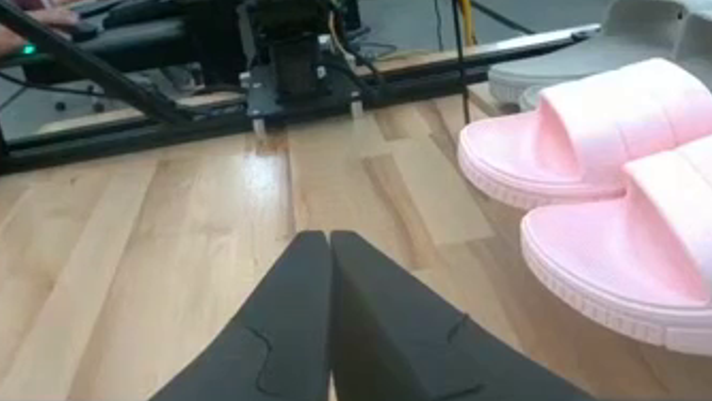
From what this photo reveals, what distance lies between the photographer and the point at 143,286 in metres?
0.49

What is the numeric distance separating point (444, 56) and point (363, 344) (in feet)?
2.58

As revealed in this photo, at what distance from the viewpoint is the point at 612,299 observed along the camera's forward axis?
303 millimetres

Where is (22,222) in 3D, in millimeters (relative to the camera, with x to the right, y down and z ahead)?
(-314, 22, 622)

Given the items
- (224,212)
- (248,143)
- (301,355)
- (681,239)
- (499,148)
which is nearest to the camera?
(301,355)

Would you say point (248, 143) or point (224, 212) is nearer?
point (224, 212)

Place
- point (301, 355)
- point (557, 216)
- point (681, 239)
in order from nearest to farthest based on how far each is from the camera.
1. point (301, 355)
2. point (681, 239)
3. point (557, 216)

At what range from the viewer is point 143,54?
1.06 metres

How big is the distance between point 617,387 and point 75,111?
785 mm

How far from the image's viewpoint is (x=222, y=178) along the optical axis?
0.65 metres

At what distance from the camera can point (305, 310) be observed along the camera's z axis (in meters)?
0.08

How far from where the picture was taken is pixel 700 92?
0.37m

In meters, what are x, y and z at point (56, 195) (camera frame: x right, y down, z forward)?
(-0.304, -0.004, 0.670)

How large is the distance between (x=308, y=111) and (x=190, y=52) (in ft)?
1.38

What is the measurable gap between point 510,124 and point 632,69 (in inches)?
2.96

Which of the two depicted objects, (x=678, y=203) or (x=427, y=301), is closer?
(x=427, y=301)

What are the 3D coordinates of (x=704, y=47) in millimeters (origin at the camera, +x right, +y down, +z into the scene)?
(249, -111, 522)

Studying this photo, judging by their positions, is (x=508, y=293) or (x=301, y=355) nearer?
(x=301, y=355)

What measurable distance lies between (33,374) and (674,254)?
1.168 ft

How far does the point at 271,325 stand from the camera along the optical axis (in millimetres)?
74

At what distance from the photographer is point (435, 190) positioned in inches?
22.29

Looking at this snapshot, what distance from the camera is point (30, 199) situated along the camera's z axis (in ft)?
2.19
